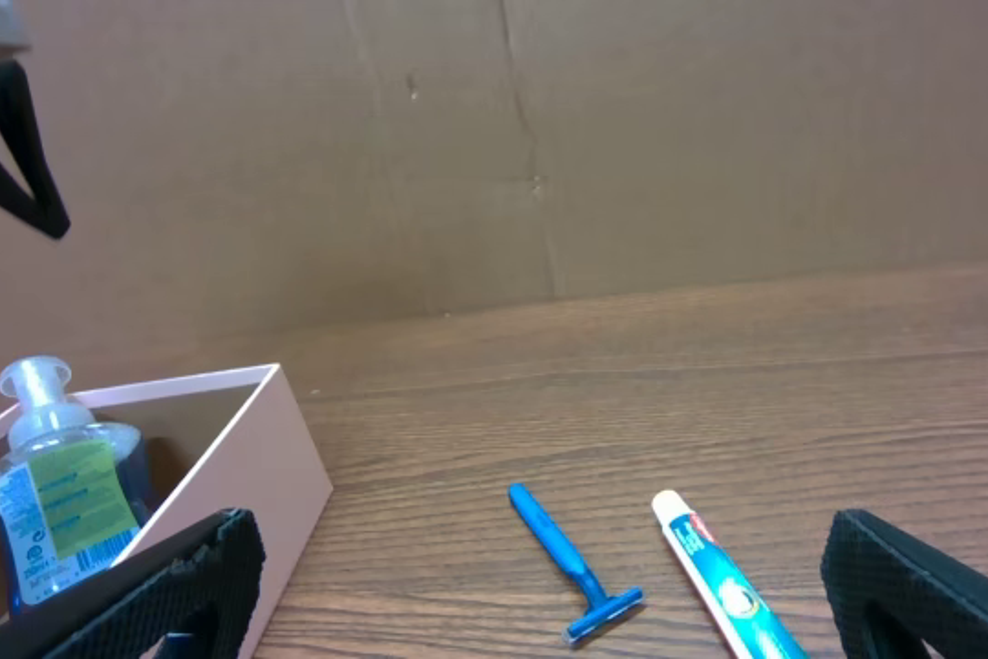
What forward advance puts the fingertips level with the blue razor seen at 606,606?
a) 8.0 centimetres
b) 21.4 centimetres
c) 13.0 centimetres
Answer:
c) 13.0 centimetres
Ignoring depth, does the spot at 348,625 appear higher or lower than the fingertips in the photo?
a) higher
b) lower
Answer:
b) lower
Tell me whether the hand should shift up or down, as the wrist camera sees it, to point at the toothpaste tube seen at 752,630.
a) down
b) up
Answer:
a) down
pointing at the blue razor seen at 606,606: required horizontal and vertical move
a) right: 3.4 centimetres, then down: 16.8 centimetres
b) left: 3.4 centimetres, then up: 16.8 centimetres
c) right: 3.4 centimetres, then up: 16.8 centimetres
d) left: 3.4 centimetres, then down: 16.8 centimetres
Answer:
a) right: 3.4 centimetres, then down: 16.8 centimetres
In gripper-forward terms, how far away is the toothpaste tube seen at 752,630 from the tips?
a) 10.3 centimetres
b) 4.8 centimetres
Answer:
a) 10.3 centimetres
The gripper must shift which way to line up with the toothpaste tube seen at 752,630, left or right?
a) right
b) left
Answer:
a) right
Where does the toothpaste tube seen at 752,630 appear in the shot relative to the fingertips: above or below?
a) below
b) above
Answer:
a) below
